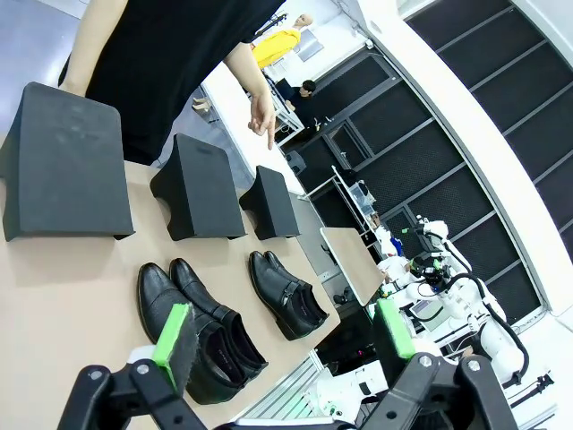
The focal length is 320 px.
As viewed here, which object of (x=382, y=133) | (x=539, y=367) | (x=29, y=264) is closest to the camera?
(x=29, y=264)

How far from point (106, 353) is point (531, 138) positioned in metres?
4.596

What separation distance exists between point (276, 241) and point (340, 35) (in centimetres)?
448.7

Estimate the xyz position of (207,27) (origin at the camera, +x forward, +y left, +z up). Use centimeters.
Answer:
(65.1, 18.3, 44.9)

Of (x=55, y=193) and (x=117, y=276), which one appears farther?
(x=117, y=276)

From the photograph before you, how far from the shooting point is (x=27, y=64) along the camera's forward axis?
127.9cm

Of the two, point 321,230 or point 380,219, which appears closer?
point 321,230

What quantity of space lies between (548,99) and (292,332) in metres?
4.457

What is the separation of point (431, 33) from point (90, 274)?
16.258ft

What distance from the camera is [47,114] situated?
1.289 feet

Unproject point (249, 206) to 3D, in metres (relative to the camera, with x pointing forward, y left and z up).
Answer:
(1.071, 0.120, 0.045)

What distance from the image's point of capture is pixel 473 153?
366.7 centimetres

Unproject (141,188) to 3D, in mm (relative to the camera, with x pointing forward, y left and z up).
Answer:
(683, 324, 71)

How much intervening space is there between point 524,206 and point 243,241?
3.915 metres

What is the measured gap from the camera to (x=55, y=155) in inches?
15.51

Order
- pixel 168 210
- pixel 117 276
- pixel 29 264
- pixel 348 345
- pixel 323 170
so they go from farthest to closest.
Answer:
pixel 323 170 > pixel 348 345 > pixel 168 210 > pixel 117 276 > pixel 29 264

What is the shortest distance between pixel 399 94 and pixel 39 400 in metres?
5.082

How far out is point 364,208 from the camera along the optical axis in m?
4.272

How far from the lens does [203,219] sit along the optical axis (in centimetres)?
70.3

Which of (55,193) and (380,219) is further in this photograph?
(380,219)

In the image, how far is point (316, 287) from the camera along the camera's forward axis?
1.207 metres

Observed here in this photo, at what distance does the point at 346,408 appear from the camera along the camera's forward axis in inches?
37.91

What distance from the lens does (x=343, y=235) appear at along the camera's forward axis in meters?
2.459
